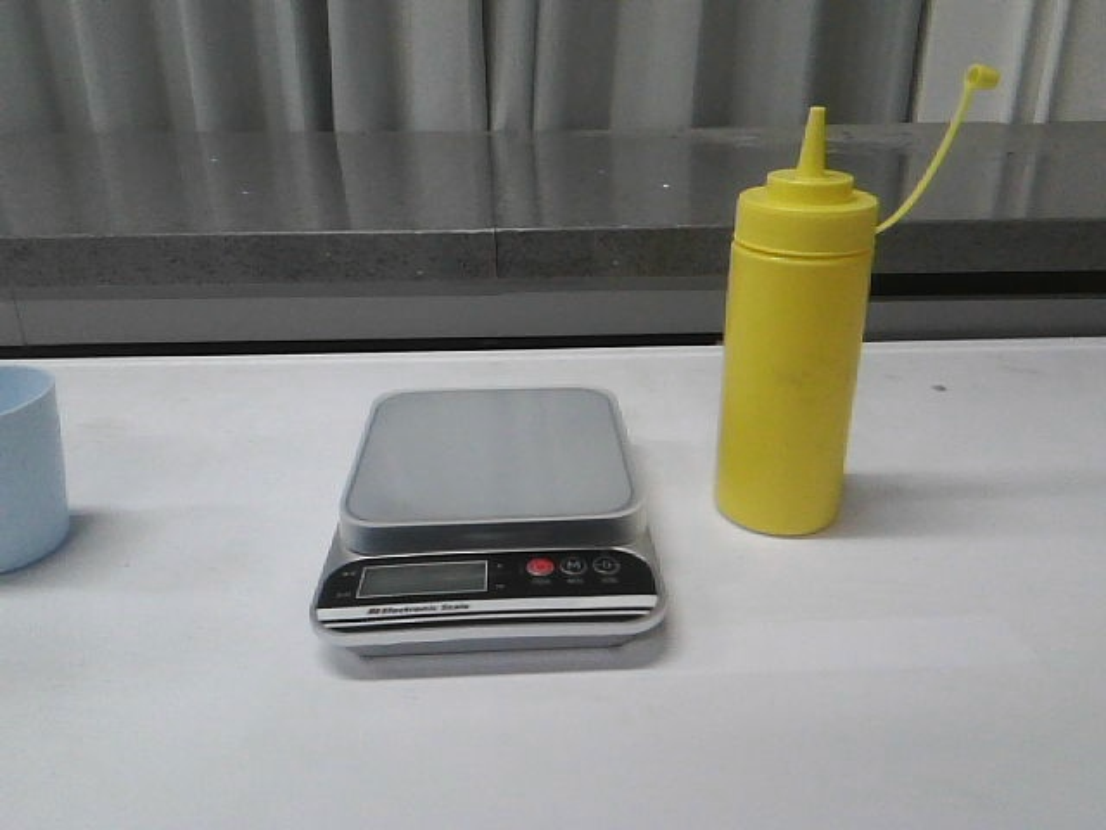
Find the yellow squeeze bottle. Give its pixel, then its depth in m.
(804, 242), 0.368 m
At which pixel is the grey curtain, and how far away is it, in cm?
(68, 66), 126.0 cm
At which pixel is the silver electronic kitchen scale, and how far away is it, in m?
(489, 545), 0.378 m
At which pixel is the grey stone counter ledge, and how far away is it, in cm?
(999, 204), 123.0 cm
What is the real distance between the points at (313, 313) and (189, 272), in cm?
9.4
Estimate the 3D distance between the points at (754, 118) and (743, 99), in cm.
4.1
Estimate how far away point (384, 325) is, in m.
0.670
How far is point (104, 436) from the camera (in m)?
0.529
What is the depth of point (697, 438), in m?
0.517
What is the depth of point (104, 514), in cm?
44.6
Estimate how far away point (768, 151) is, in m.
1.268
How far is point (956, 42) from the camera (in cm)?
116.8
